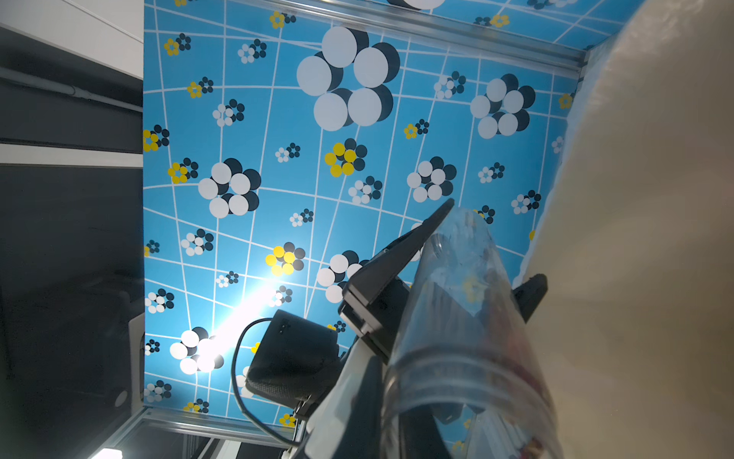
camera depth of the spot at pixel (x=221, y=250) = 66.7 cm
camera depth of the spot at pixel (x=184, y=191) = 63.5 cm
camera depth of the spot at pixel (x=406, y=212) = 63.6 cm
